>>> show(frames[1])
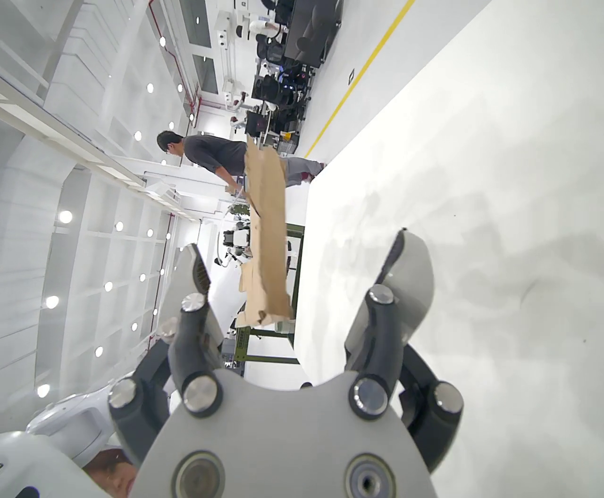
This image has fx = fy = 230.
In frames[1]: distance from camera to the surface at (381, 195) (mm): 372
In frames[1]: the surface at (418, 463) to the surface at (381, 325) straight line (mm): 35
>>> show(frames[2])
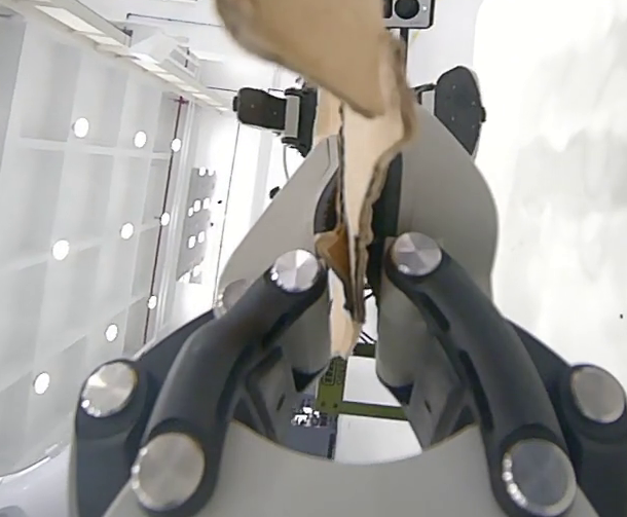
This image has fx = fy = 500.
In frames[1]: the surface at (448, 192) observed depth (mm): 244
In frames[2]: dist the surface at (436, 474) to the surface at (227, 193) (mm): 7234
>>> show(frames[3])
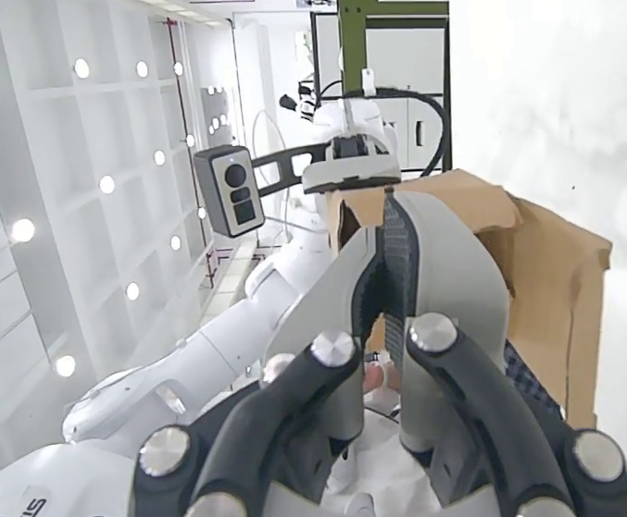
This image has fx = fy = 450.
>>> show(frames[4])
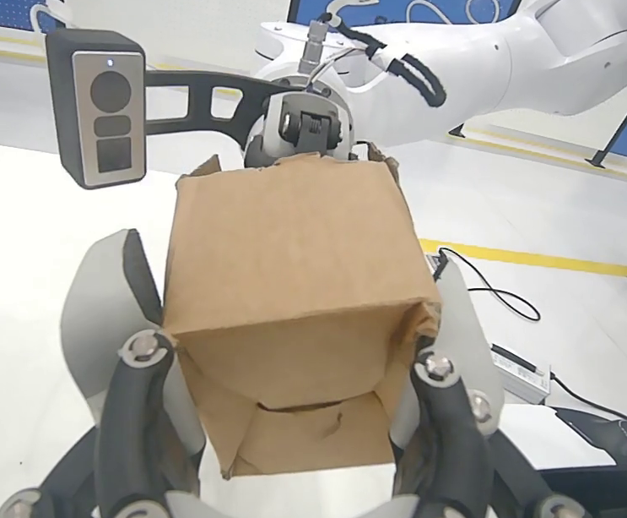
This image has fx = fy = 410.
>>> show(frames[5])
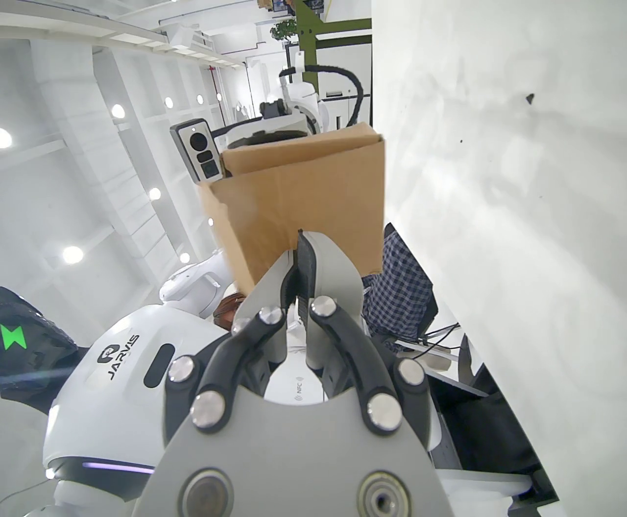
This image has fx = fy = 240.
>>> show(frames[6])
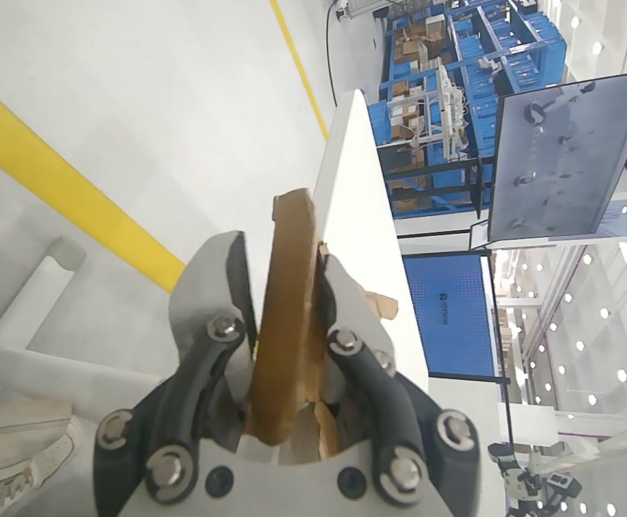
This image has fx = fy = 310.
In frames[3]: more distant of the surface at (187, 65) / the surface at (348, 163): surface at (187, 65)
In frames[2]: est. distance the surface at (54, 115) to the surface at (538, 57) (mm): 5715
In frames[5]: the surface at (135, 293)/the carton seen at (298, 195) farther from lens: surface at (135, 293)
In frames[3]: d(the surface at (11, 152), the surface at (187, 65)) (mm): 3055
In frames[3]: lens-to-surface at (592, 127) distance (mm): 311
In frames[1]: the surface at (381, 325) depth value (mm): 73
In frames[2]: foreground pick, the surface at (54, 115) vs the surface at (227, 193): surface at (54, 115)
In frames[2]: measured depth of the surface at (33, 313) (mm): 5414
